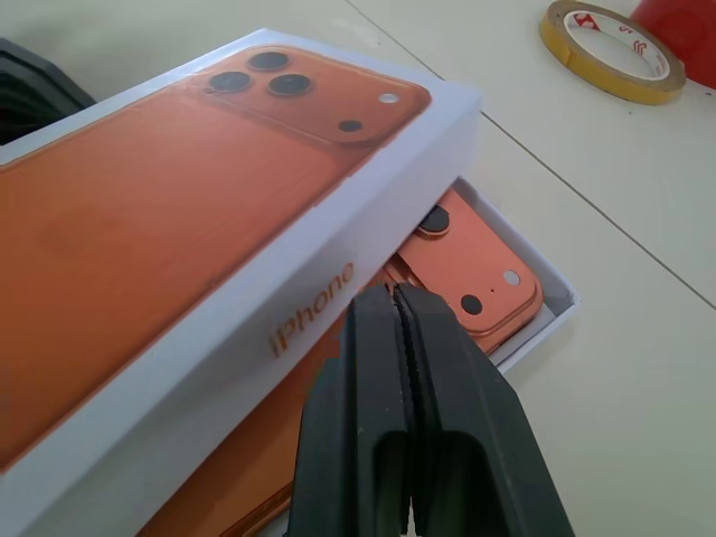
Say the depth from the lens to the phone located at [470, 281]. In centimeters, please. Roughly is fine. 14
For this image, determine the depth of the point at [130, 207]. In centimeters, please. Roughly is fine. 11
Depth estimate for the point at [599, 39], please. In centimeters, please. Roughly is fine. 32
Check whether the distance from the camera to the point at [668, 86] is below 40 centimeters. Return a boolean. true
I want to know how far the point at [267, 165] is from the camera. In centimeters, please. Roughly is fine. 12
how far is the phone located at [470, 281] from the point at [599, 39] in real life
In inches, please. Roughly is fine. 11
